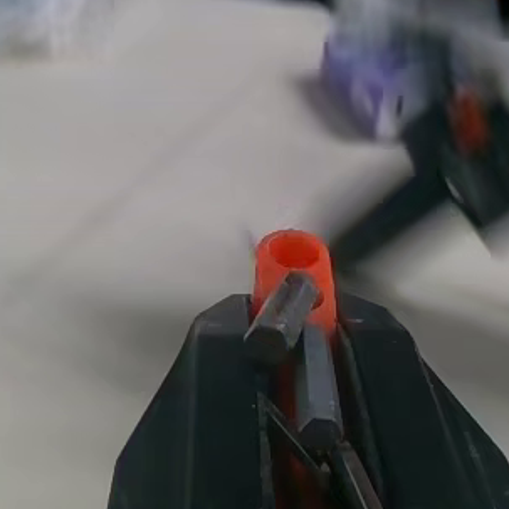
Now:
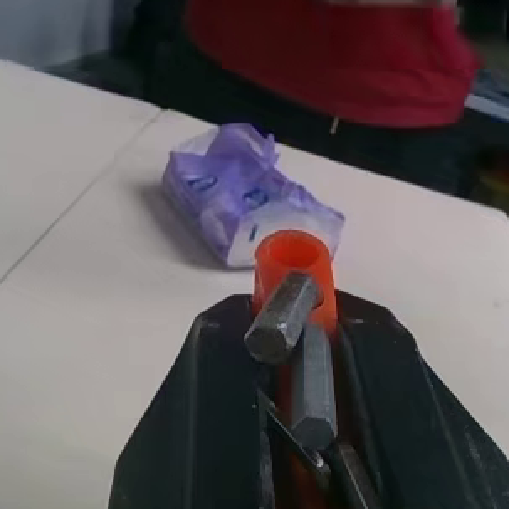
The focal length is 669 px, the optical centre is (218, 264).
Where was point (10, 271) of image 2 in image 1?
[174, 154]
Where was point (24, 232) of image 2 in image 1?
[189, 124]
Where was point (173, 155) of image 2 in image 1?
[327, 43]
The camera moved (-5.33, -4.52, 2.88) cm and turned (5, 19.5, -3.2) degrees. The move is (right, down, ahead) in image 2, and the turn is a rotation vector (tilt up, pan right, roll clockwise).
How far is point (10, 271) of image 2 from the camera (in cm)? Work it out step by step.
Match in image 1: (174, 154)
Lens distortion: small
With the camera's turn undone = (174, 154) rotated by (-5, -19.5, 3.2) degrees = (-62, 198)
Shift in y = 198 - 271 = -73 px
Pixels from centre = 198 - 264 = -66 px
Depth = (focal length · move down - pixels from centre · move ahead) / shift = (669 · (-4.52) - (-66) · 2.88) / (-73) = (-3023.88 - (-190.08)) / (-73) = -2833.8 / (-73) = 38.8 cm
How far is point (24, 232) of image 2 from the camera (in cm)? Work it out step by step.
Match in image 1: (189, 124)
Lens distortion: small
With the camera's turn undone = (189, 124) rotated by (-5, -19.5, 3.2) degrees = (-43, 168)
Shift in x = -43 - 24 = -67 px
Pixels from centre = -43 - 218 = -261 px
Depth = (focal length · move right - pixels from centre · move ahead) / shift = (669 · (-5.33) - (-261) · 2.88) / (-67) = (-3565.77 - (-751.68)) / (-67) = -2814.09 / (-67) = 42.0 cm
